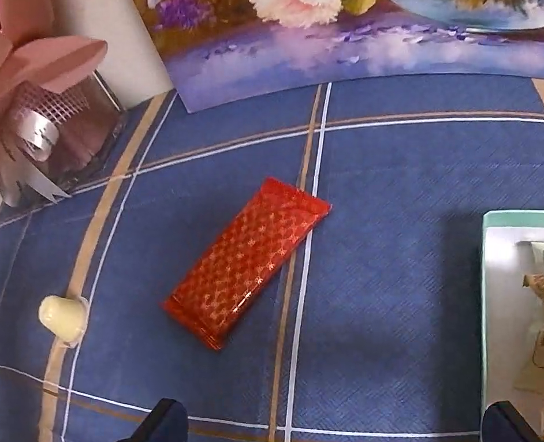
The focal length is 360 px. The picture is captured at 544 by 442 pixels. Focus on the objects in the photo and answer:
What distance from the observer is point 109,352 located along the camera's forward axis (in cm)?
24.6

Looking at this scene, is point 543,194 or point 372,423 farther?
point 543,194

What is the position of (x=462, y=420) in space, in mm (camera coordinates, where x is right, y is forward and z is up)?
(93, 135, -96)

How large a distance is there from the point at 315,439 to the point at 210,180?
21.9 centimetres

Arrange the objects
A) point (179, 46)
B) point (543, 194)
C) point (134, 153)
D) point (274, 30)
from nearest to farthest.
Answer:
point (543, 194)
point (274, 30)
point (179, 46)
point (134, 153)

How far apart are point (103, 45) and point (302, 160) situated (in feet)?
0.674

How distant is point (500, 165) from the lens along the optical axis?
0.208 metres

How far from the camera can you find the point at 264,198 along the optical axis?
0.255 metres

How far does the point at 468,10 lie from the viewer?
23.0 centimetres

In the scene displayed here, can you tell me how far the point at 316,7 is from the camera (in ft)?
0.891

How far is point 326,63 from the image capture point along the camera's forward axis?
1.015 ft

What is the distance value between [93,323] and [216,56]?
10.68 inches

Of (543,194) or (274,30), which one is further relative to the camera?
(274,30)

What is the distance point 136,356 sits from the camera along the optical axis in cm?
23.3

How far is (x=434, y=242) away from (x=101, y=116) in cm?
41.4

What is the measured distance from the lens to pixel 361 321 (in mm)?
186

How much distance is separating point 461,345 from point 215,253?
0.167 metres

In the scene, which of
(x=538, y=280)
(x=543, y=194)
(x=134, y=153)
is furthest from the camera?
(x=134, y=153)

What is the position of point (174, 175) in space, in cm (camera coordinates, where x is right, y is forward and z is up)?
(-9.4, 33.0, 4.6)

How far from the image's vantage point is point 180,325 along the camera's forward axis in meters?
0.232

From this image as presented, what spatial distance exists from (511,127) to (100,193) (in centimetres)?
40.9

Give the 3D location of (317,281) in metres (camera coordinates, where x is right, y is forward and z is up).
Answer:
(0.028, 0.210, -0.036)
